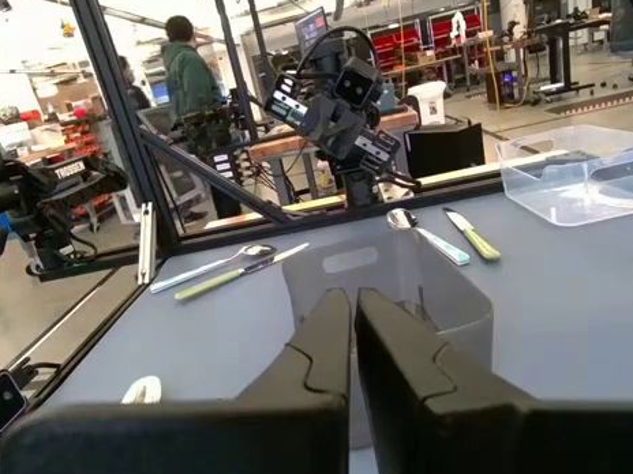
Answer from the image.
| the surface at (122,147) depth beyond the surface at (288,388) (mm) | 660 |
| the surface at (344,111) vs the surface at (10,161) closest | surface at (344,111) |
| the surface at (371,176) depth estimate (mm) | 741 |
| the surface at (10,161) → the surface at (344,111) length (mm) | 617 |
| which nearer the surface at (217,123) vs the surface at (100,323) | surface at (100,323) |
